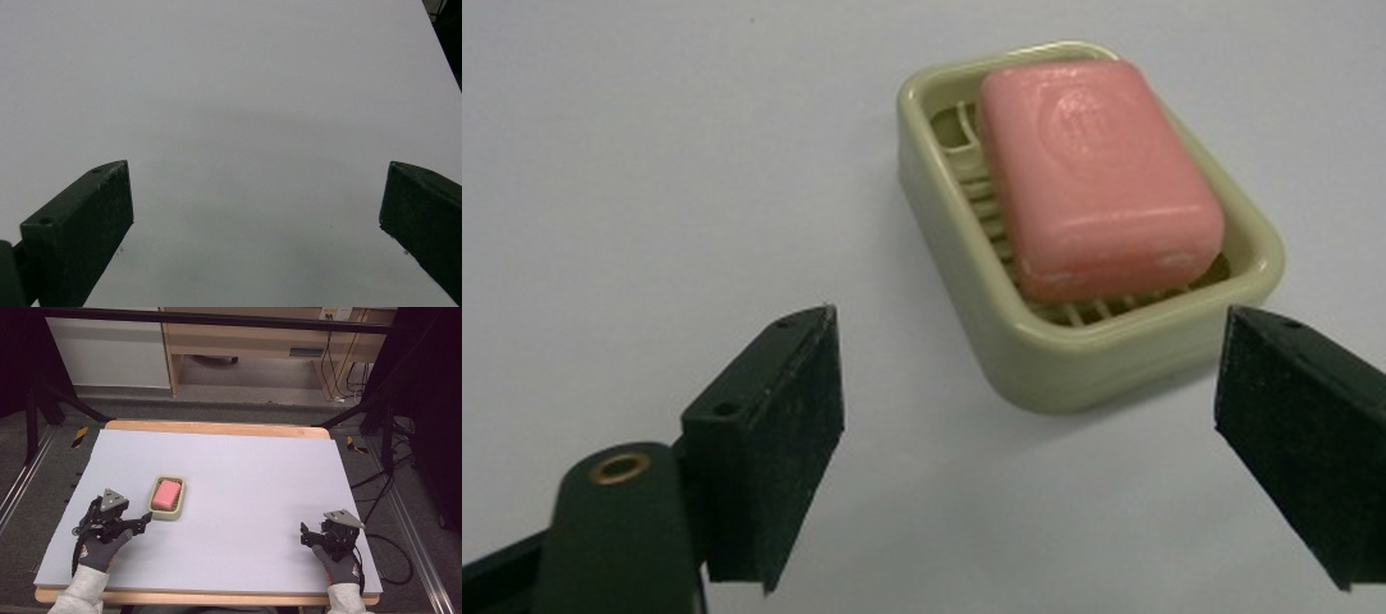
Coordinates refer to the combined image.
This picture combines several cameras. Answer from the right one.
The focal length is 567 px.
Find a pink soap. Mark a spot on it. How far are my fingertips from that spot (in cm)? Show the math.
Where the fingertips would meet: at (1017, 347), depth ≈ 11.4 cm
Pink soap: at (1096, 180), depth ≈ 14.6 cm
Ahead = object depth - fingertip depth = 14.6 - 11.4 = 3.2 cm
Right of the fingertips ≈ 2.3 cm
Down from the fingertips ≈ -4.1 cm
Distance = sqrt(ahead^2 + right^2 + down^2) = sqrt(3.2^2 + 2.3^2 + (-4.1)^2) = 5.7 cm
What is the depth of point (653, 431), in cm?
15.5
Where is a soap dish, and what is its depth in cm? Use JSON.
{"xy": [1096, 350], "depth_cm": 13.9}
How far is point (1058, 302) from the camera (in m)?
0.153
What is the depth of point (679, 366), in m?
0.167
